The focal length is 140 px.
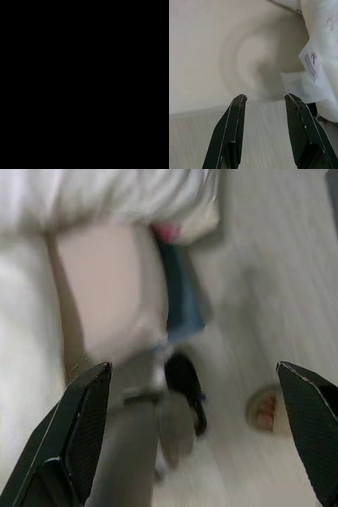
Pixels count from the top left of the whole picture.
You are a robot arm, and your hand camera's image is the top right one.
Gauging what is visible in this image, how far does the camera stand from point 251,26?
26.4 centimetres

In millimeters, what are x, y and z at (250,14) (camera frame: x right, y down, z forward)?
(-6, -127, 261)

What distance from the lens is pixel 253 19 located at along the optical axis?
0.262m

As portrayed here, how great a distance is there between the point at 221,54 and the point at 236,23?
0.212 feet

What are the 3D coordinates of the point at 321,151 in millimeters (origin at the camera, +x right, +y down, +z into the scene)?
(30, 29, 62)

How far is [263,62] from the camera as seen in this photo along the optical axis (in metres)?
0.269

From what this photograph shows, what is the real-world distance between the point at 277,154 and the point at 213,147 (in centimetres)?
78.3

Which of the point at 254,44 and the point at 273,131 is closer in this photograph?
the point at 254,44

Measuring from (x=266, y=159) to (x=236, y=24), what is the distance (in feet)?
2.348

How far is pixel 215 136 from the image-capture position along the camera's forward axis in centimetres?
6.7

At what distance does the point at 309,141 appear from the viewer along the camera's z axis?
0.212 feet

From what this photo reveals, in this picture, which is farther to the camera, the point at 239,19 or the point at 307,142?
the point at 239,19

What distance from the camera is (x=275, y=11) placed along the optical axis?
0.255 m

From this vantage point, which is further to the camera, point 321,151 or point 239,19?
point 239,19

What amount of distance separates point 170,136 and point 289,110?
96.1 centimetres

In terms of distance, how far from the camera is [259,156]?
765 mm

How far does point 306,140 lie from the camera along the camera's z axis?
6.8 cm
